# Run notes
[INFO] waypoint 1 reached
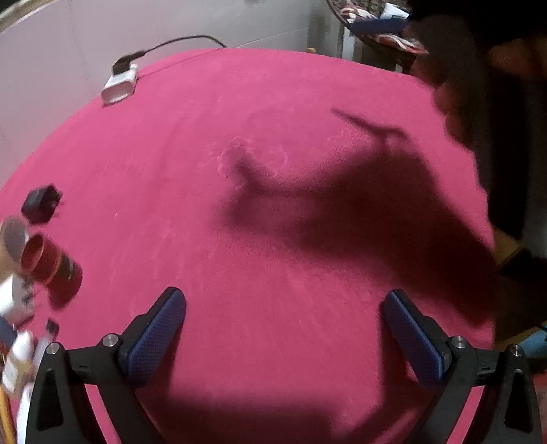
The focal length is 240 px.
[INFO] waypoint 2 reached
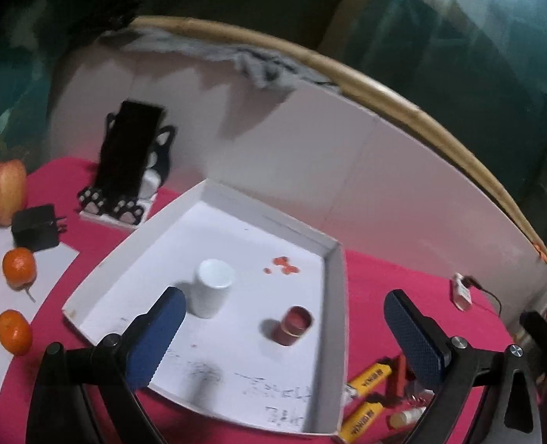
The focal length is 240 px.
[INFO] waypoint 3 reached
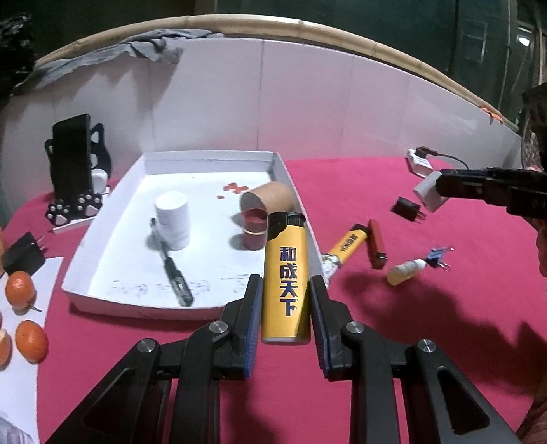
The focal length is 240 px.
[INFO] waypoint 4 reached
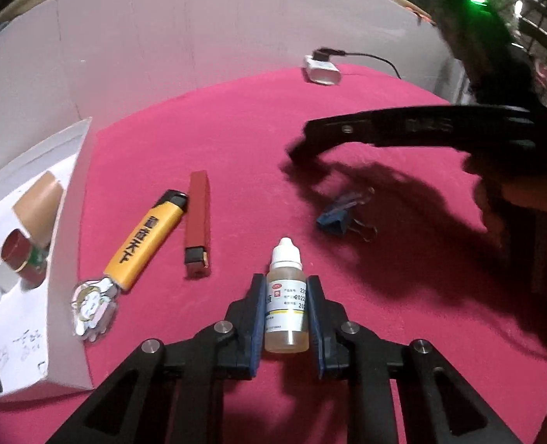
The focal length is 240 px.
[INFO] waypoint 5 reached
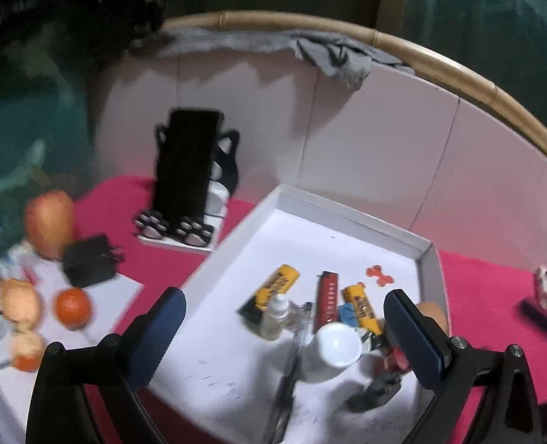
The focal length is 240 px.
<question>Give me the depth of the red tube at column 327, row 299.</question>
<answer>23.2 centimetres</answer>
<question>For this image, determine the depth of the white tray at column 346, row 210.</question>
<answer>32.9 centimetres</answer>
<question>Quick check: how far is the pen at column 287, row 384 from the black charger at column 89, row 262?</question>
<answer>22.2 centimetres</answer>
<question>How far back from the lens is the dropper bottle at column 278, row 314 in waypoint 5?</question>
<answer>17.5 centimetres</answer>
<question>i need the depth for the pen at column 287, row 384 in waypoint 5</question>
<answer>16.3 centimetres</answer>
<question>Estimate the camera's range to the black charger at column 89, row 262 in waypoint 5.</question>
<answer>19.1 centimetres</answer>
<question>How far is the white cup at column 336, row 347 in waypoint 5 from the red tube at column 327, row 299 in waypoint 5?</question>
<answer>8.9 centimetres</answer>
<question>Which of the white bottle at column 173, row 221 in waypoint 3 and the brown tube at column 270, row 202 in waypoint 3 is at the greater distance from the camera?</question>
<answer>The brown tube</answer>
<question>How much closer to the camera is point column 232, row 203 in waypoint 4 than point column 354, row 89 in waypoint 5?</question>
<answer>8.1 centimetres</answer>
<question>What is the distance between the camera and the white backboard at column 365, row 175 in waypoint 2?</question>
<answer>37.8 centimetres</answer>
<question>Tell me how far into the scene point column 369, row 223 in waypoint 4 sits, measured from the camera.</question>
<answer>16.2 centimetres</answer>
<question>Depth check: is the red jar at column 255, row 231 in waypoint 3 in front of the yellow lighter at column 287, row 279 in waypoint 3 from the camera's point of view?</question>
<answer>No</answer>
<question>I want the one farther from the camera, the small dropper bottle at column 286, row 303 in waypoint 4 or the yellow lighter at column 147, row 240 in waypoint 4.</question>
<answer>The yellow lighter</answer>
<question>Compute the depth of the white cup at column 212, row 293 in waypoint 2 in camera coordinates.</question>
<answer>20.0 centimetres</answer>
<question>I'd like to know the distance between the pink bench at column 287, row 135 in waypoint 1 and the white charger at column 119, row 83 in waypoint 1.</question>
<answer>29.2 centimetres</answer>
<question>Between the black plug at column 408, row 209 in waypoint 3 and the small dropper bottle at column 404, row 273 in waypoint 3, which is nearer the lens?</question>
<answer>The small dropper bottle</answer>
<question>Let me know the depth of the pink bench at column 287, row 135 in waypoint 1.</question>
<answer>19.6 centimetres</answer>
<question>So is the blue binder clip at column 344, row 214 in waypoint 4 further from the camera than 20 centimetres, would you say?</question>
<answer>No</answer>
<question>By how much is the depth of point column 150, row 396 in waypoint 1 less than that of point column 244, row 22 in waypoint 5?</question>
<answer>15.7 centimetres</answer>
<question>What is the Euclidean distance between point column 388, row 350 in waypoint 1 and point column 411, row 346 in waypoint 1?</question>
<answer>2.6 centimetres</answer>
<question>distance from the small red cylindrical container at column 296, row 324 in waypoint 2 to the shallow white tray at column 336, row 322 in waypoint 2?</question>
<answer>7.0 centimetres</answer>
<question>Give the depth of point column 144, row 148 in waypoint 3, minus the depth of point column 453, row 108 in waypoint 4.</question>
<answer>30.8 centimetres</answer>
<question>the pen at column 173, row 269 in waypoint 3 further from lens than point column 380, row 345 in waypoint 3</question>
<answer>Yes</answer>
